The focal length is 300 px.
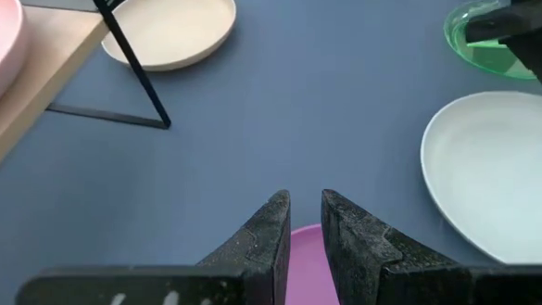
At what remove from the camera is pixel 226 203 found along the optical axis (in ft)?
1.01

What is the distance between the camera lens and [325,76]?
15.42 inches

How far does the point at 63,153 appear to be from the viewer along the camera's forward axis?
0.36 metres

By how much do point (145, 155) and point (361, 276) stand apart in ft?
1.08

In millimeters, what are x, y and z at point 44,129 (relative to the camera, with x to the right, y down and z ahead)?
(-289, -30, 387)

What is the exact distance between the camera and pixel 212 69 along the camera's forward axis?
41.7 cm

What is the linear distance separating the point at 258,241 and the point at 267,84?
0.34 m

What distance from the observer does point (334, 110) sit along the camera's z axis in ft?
1.18

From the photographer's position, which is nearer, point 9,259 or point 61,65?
point 61,65

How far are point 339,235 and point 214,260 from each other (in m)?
0.04

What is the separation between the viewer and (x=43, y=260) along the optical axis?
29.3 cm

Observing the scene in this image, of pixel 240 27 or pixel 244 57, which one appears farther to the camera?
pixel 240 27

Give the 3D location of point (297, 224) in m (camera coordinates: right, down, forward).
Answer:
(0.026, 0.070, 0.288)

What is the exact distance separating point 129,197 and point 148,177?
29 mm

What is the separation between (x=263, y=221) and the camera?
0.08 metres

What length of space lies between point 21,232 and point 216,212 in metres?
0.20

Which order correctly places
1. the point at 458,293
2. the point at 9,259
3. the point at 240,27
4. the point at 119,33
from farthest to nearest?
the point at 240,27, the point at 9,259, the point at 119,33, the point at 458,293

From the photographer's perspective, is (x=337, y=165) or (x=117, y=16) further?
(x=117, y=16)

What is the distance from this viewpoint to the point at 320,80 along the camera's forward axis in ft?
1.27

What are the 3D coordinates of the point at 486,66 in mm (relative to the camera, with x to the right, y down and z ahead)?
(274, -110, 372)

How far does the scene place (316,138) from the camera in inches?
13.38

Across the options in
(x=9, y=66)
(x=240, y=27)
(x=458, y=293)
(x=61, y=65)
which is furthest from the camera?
(x=240, y=27)

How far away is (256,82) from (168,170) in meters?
0.16
